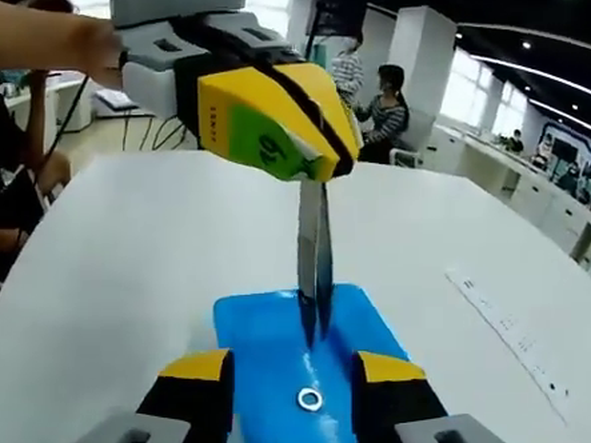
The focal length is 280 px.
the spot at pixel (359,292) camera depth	23 cm
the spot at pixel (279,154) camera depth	8 cm
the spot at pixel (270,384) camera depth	19 cm
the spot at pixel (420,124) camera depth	204 cm
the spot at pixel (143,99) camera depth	10 cm
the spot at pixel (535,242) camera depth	55 cm
